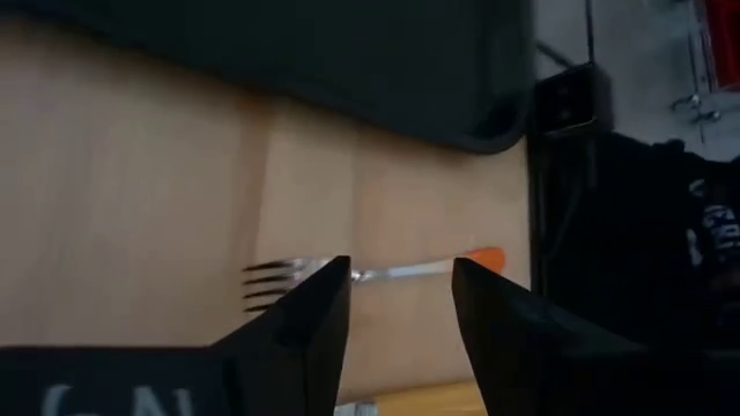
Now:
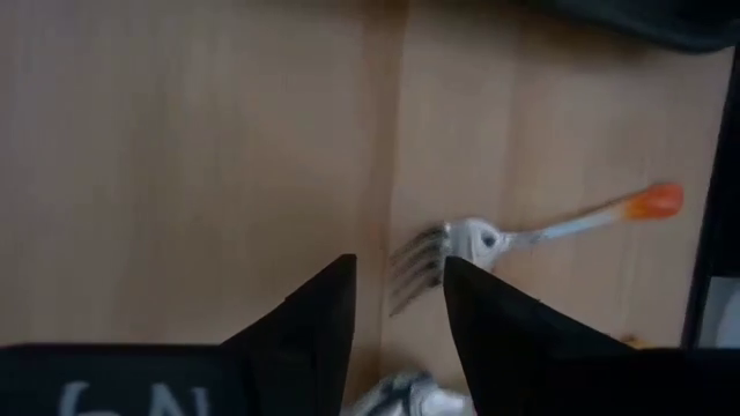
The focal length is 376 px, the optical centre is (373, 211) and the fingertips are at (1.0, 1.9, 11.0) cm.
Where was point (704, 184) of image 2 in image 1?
[524, 252]
